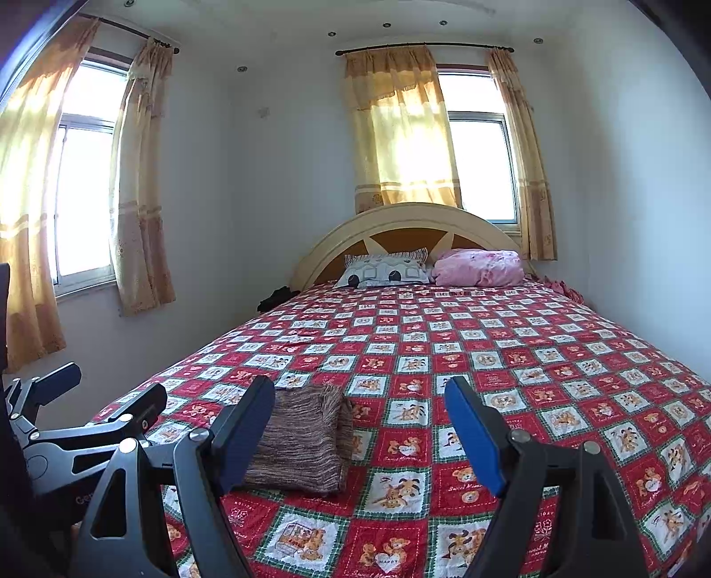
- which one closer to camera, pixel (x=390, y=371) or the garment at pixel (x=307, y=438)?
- The garment at pixel (x=307, y=438).
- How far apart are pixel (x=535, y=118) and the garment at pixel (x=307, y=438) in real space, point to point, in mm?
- 2554 mm.
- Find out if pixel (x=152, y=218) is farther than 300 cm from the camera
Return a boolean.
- False
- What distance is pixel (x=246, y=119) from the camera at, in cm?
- 198.8 cm.
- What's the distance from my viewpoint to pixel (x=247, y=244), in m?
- 2.252 m.
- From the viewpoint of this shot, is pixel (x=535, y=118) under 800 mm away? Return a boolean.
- False
